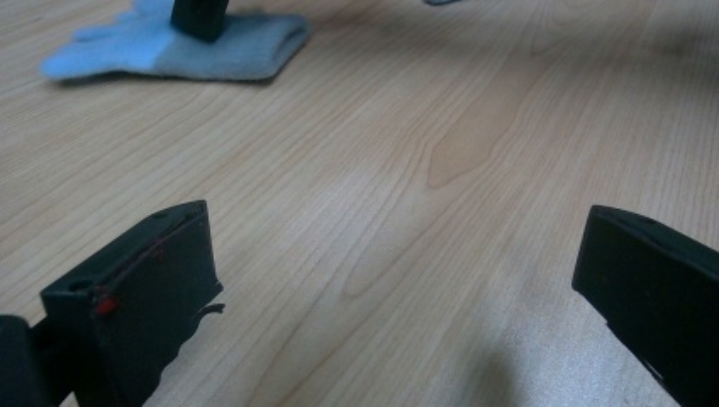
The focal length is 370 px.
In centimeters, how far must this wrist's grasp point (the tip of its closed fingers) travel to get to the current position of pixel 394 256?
2.3

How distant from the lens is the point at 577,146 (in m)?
0.169

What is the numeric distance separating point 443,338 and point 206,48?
0.611 ft

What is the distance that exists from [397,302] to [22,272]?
13.0 centimetres

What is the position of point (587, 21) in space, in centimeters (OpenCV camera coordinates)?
(15.3, -12.3, 24.5)

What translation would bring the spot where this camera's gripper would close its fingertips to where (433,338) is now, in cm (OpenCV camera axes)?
(1.3, 3.4, 0.1)

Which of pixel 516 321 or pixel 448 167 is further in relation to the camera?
pixel 448 167

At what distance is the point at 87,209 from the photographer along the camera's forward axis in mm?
144

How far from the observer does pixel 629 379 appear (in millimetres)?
107

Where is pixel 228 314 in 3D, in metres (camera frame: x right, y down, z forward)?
(-0.042, 0.036, 0.118)

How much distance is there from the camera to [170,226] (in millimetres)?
73

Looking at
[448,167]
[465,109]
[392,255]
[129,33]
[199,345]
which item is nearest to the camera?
[199,345]

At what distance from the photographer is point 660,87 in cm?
19.8

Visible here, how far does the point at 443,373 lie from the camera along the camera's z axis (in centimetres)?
10.8

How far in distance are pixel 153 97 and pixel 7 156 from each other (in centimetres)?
6.6

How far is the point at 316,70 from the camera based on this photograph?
20.6cm

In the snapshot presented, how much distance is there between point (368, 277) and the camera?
5.02 inches

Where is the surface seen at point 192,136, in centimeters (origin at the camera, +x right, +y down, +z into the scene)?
(-7.8, -3.2, 17.1)

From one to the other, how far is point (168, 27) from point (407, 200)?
0.548ft

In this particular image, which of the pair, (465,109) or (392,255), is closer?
(392,255)

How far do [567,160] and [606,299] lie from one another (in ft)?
0.328

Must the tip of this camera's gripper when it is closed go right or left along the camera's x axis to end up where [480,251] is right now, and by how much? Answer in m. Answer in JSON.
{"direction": "right", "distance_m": 0.034}

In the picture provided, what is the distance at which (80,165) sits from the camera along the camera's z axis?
0.523 ft

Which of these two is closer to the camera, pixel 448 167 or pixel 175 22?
pixel 448 167

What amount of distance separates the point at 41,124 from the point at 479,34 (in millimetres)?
246

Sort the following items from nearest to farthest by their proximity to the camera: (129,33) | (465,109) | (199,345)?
(199,345)
(465,109)
(129,33)

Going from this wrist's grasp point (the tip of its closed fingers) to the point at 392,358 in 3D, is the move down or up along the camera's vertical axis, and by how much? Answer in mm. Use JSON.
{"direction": "down", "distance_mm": 39}
